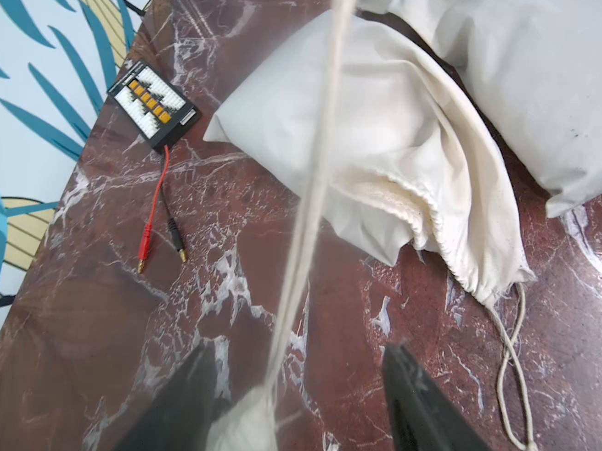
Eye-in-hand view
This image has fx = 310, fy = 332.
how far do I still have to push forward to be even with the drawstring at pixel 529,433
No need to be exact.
Around 4 cm
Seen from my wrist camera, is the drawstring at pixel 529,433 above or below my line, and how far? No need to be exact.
Down 13 cm
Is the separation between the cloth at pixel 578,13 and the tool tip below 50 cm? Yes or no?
Yes
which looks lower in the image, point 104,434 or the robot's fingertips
Point 104,434
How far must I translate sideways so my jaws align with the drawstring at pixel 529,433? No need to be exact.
Right 14 cm
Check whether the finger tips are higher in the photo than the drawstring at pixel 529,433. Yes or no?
Yes
